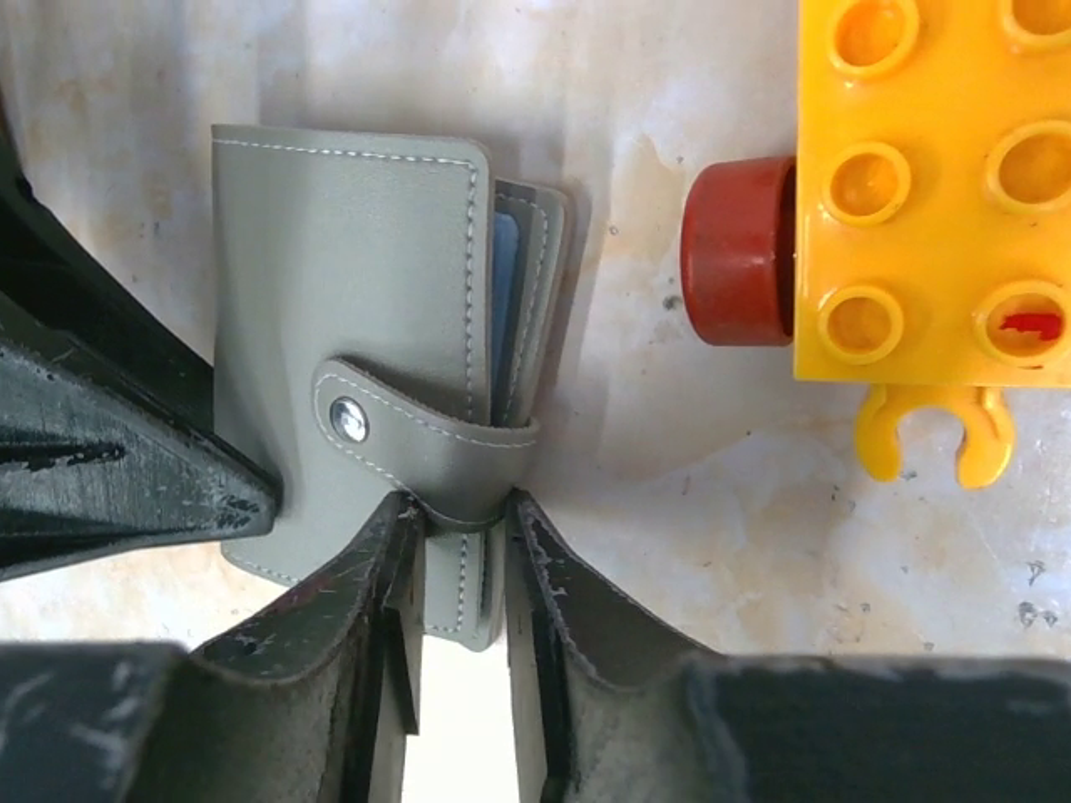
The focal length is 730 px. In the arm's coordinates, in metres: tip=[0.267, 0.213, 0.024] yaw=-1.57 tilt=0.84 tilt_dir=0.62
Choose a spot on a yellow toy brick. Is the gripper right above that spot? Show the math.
Yellow toy brick: pixel (968, 96)
Going straight down, the gripper lands at: (492, 490)
Offset right in the picture ≈ 0.079 m
Offset up in the picture ≈ 0.068 m
Picture right, in the arm's axes = (cos(yaw), sin(yaw)) = (cos(-1.57), sin(-1.57)) = (0.001, -1.000)
Picture up, in the arm's axes = (-sin(yaw), cos(yaw)) = (1.000, 0.001)
Move = offset right * picture right + offset up * picture up = 0.079 * (0.001, -1.000) + 0.068 * (1.000, 0.001) = (0.068, -0.079) m
Goal = tip + move = (0.267, 0.213) + (0.068, -0.079) = (0.335, 0.134) m
Length of the move = sqrt(0.068^2 + (-0.079)^2) = 0.104 m
Lined up (within 0.02 m)? 0.104 >= 0.02, so no
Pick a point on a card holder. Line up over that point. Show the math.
Card holder: pixel (375, 383)
Going straight down, the gripper lands at: (492, 490)
Offset right in the picture ≈ -0.008 m
Offset up in the picture ≈ 0.027 m
Picture right, in the arm's axes = (cos(yaw), sin(yaw)) = (cos(-1.57), sin(-1.57)) = (0.001, -1.000)
Picture up, in the arm's axes = (-sin(yaw), cos(yaw)) = (1.000, 0.001)
Move = offset right * picture right + offset up * picture up = -0.008 * (0.001, -1.000) + 0.027 * (1.000, 0.001) = (0.027, 0.008) m
Goal = tip + move = (0.267, 0.213) + (0.027, 0.008) = (0.294, 0.221) m
Length of the move = sqrt(0.027^2 + 0.008^2) = 0.028 m
Lined up already (within 0.02 m)? 0.028 >= 0.02, so no
